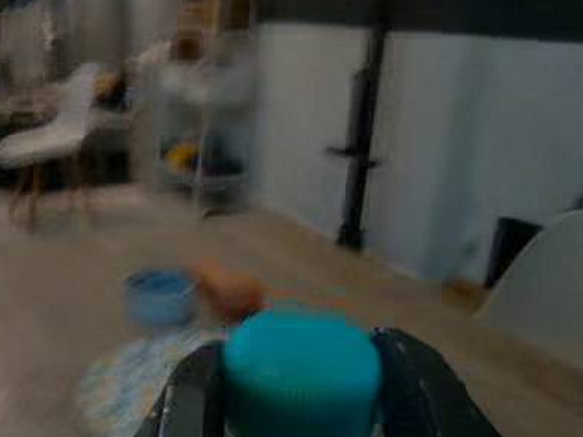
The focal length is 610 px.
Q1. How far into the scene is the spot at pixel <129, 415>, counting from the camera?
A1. ~475 millimeters

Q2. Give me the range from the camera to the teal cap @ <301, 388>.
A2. ~93 millimeters

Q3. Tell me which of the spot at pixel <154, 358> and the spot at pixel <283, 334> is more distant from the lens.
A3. the spot at pixel <154, 358>

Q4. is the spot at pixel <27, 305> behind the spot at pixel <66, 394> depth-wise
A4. yes

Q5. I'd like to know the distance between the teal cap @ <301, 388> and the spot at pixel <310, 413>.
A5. ~4 millimeters

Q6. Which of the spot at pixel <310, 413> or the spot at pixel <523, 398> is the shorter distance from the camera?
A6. the spot at pixel <310, 413>

